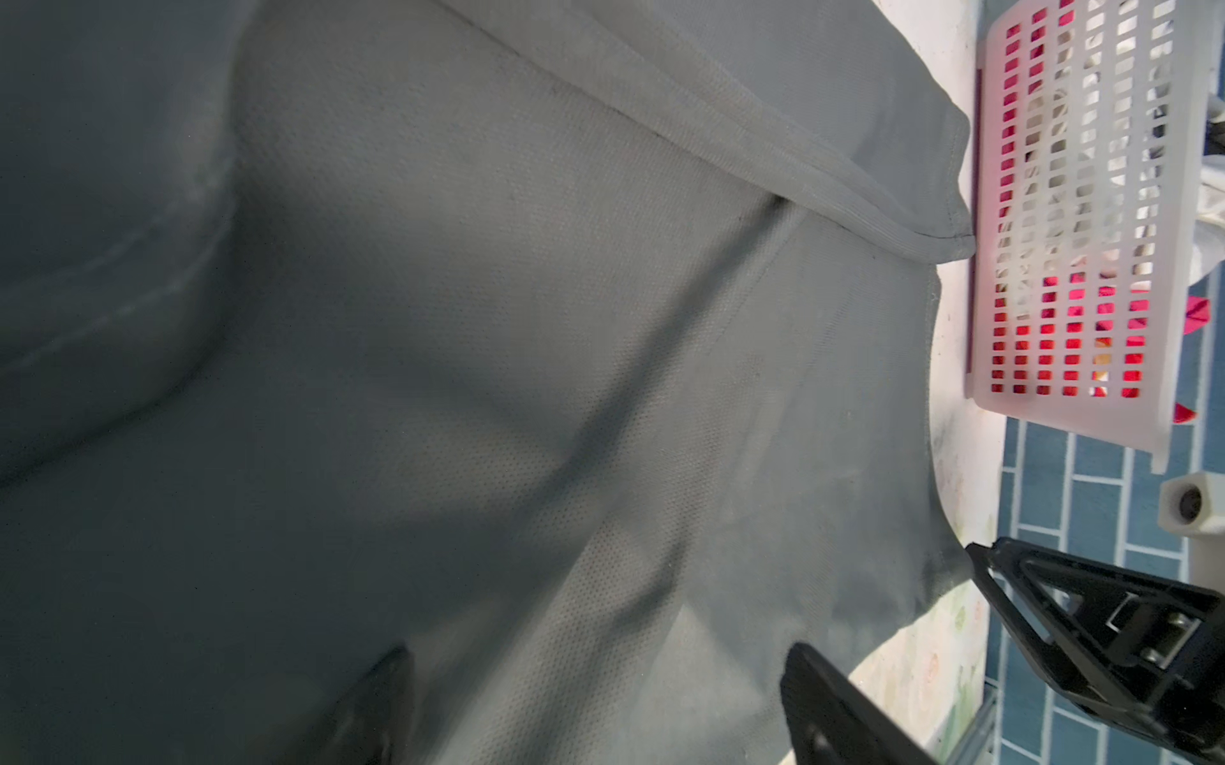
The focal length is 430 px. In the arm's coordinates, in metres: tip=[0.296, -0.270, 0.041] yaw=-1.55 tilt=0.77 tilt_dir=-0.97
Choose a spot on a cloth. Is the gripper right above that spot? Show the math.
Cloth: pixel (466, 343)
Where the gripper would land: (526, 613)
Error right in the picture ≈ -0.015 m
Error up in the picture ≈ 0.066 m
Picture right, in the arm's axes = (cos(yaw), sin(yaw)) = (cos(-1.55), sin(-1.55)) = (0.021, -1.000)
Picture up, in the arm's axes = (-sin(yaw), cos(yaw)) = (1.000, 0.021)
Move = error right × picture right + error up × picture up = -0.015 × (0.021, -1.000) + 0.066 × (1.000, 0.021) = (0.066, 0.016) m
Goal = tip + move = (0.296, -0.270) + (0.066, 0.016) = (0.362, -0.254) m
Length of the move = √(0.066² + 0.016²) = 0.068 m
Lined up (within 0.02 m)? 0.068 ≥ 0.02, so no
